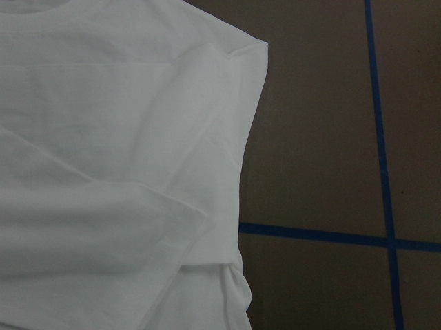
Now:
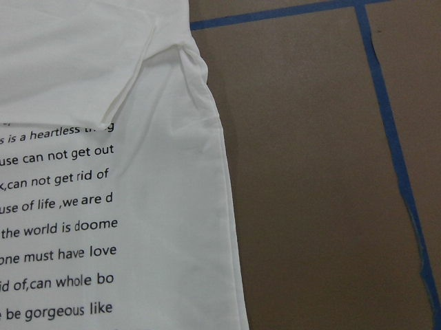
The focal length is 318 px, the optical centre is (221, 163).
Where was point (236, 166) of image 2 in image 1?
out of view
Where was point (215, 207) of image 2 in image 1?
out of view
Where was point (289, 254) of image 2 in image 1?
out of view
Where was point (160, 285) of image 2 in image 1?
out of view
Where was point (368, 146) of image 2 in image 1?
out of view
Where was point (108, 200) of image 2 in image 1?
out of view
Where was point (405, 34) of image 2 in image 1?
[425, 289]
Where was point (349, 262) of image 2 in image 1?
out of view
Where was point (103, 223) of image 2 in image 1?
out of view
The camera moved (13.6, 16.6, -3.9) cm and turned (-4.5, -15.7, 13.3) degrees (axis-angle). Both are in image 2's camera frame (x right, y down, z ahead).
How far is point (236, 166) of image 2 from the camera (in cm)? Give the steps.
Match in image 1: out of view, so can't triangulate
Depth by eye ≈ 27.9 cm
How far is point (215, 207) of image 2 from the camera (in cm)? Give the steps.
Match in image 1: out of view, so can't triangulate
Depth by eye ≈ 27.0 cm
